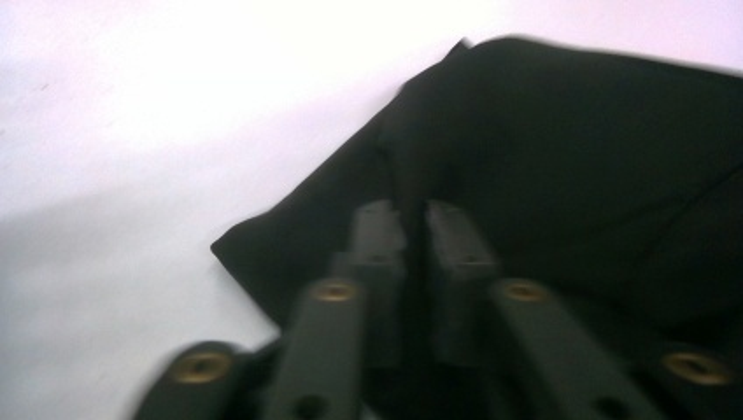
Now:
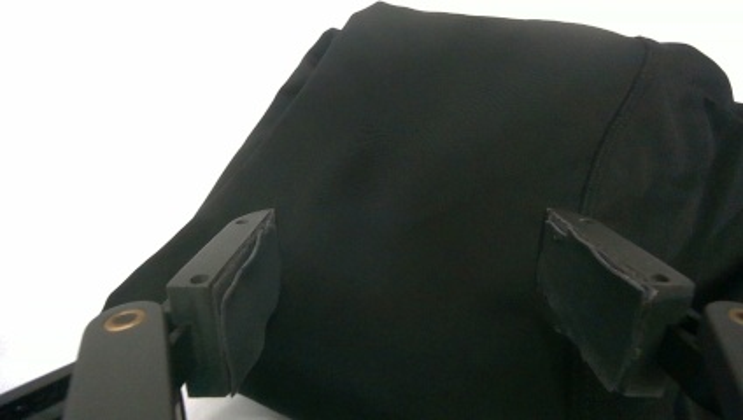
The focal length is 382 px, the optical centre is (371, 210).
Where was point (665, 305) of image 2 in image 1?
on the gripper
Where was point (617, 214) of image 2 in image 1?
[701, 259]
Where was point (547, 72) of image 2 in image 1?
[618, 109]
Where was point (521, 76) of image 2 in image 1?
[591, 111]
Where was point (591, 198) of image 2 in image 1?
[671, 240]
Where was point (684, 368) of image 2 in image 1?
on the gripper
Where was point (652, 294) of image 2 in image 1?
on the gripper
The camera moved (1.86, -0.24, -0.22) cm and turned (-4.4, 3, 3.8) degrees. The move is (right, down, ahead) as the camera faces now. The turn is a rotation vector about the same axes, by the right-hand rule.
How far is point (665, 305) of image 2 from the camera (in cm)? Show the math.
Match in image 1: it moves with the camera, so can't triangulate
Depth by eye ~ 6.4 cm
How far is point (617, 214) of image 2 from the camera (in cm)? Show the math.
Match in image 1: (701, 259)
Lens distortion: small
With the camera's turn undone = (701, 259) rotated by (4.4, -3, -3.8) degrees = (668, 208)
Disparity in x = 668 - 617 = 51 px
Pixels from centre = 668 - 371 = 297 px
Depth = (focal length * move right - pixels from centre * move ahead) / disparity = (382 * 1.86 - 297 * (-0.22)) / 51 = (710.52 - (-65.34)) / 51 = 775.86 / 51 = 15.2 cm
